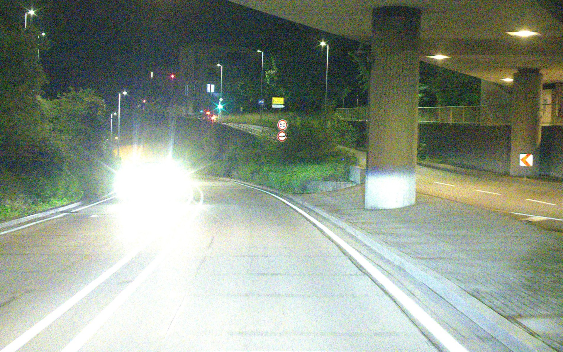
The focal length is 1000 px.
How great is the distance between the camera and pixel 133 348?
8.11m

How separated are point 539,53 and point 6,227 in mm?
23050

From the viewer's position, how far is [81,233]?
67.4 ft

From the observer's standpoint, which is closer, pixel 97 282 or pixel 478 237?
pixel 97 282

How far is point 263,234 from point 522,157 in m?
26.9

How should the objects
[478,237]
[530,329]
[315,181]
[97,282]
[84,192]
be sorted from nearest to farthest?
[530,329] → [97,282] → [478,237] → [84,192] → [315,181]

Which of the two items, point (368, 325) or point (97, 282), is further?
point (97, 282)

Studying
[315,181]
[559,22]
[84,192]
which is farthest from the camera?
[315,181]

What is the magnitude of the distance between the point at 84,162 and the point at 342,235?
16.1 metres

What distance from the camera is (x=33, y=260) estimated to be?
1520cm

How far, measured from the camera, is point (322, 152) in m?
45.1

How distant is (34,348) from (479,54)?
109 ft

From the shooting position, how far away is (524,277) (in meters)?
11.9

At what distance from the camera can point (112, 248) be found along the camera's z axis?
56.9 feet

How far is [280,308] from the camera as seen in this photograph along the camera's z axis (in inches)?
416

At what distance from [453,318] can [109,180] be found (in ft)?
118

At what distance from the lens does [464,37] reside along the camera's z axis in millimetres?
32787

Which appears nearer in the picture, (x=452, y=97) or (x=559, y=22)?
(x=559, y=22)

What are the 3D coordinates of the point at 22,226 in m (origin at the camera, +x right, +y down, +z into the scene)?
(-5.83, 1.21, 22.82)

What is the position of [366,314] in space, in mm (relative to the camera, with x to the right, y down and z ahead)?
(870, 1416, 10119)

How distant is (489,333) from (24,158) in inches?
876

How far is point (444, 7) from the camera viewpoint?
2593cm

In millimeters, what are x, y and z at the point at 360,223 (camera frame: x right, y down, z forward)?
(1787, 1121, 22150)
